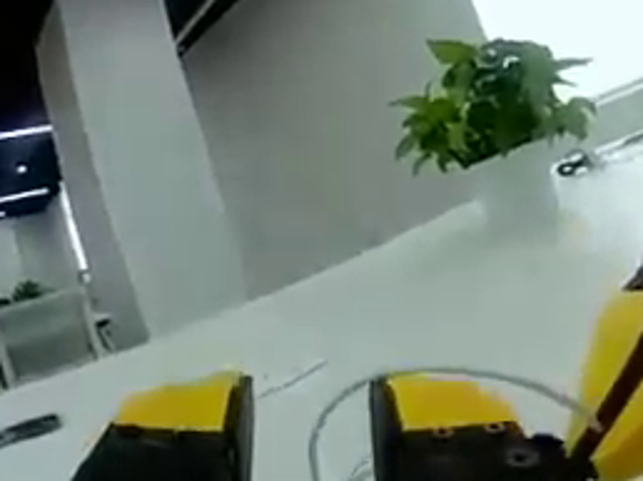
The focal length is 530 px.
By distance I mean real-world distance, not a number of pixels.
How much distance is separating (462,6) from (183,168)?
157.2 cm

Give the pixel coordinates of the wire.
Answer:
[317,457]

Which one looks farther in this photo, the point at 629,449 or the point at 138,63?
the point at 138,63

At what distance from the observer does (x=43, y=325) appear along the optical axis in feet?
5.609

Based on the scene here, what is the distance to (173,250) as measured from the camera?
2486 mm

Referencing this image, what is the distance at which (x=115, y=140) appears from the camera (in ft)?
7.861

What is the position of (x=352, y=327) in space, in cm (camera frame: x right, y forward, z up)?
(3.5, 58.5, -9.8)

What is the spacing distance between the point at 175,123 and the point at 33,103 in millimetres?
1951

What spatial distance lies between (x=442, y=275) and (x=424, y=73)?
73.29 inches

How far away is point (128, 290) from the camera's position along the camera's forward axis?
7.803 ft

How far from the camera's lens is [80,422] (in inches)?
19.14

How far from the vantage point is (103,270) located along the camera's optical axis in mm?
2517

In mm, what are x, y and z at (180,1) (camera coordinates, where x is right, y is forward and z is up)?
(-919, 3059, 1523)

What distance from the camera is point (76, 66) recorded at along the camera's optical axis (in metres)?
2.302

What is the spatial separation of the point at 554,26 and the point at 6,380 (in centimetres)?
248.4

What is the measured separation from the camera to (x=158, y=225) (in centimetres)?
246.2

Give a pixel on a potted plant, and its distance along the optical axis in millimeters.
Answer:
(487, 108), 757 millimeters

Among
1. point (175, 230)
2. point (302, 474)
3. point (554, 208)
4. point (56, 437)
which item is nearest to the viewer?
point (302, 474)

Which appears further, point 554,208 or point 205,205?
point 205,205
